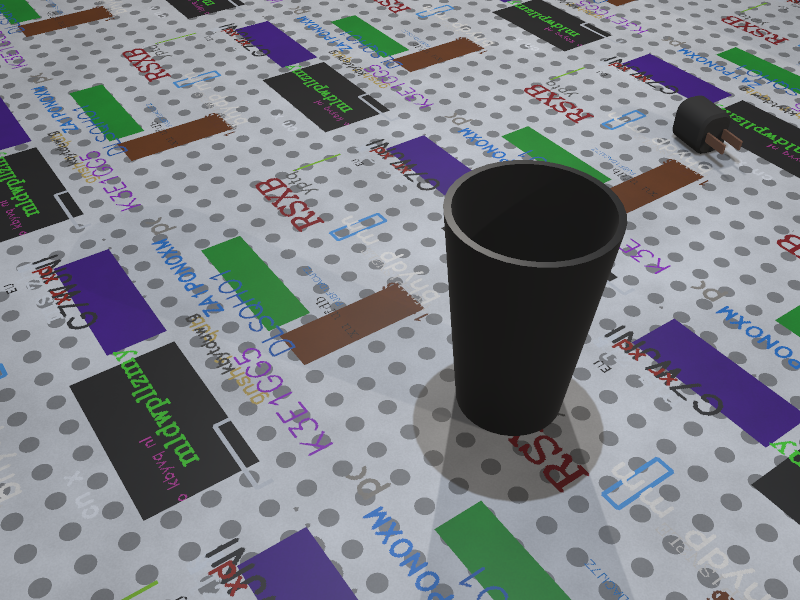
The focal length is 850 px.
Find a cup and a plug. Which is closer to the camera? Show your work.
Cup: pixel (521, 301), depth ≈ 30.9 cm
Plug: pixel (704, 126), depth ≈ 52.9 cm
Comparison: 30.9 < 52.9
Answer: cup
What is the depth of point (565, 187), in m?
0.346
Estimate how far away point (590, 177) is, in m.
0.338
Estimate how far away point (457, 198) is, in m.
0.334
